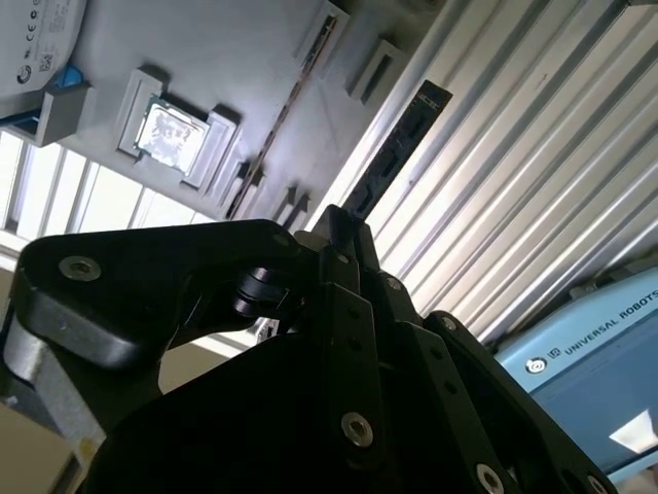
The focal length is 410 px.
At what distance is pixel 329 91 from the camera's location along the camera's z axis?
0.816 ft

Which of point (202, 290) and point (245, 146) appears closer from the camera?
point (202, 290)

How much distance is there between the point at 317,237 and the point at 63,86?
0.199 meters

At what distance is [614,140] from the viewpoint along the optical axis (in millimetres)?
274

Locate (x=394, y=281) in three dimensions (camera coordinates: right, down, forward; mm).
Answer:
(20, 11, 124)

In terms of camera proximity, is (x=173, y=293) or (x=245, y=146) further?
(x=245, y=146)

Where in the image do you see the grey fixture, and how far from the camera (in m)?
(207, 53), 0.237 m

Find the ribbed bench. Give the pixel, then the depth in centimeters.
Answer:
(535,154), 27.7 centimeters

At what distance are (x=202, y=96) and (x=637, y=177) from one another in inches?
11.97

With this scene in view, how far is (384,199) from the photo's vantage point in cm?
29.2

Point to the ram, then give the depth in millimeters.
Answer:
[396,154], 138 millimeters

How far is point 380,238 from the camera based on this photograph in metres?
0.308

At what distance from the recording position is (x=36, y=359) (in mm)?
70

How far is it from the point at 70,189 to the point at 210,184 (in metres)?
0.105

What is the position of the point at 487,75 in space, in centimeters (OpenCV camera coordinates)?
(10.0, -10.6, 25.2)

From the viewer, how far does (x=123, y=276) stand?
2.96 inches

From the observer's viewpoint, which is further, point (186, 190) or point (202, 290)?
point (186, 190)

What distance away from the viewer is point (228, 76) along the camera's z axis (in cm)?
24.3

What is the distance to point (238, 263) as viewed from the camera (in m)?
0.094

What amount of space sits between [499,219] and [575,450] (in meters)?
0.241
